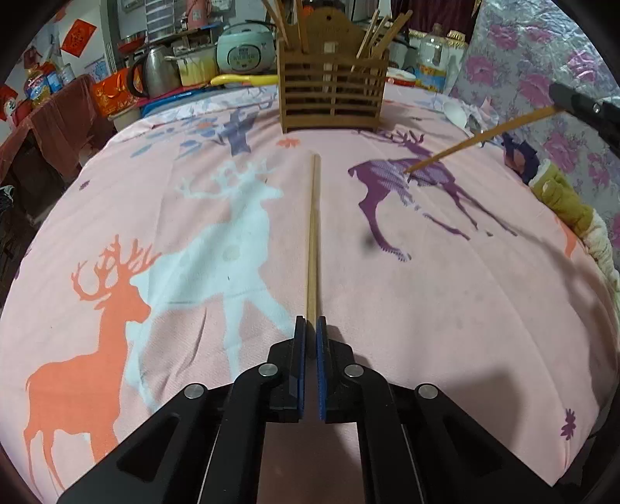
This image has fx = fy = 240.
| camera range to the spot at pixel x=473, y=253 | 17 centimeters |
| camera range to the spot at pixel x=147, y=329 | 12 centimeters |
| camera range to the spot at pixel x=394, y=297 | 14 centimeters |
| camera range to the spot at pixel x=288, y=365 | 8 centimeters |
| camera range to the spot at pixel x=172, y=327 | 12 centimeters |
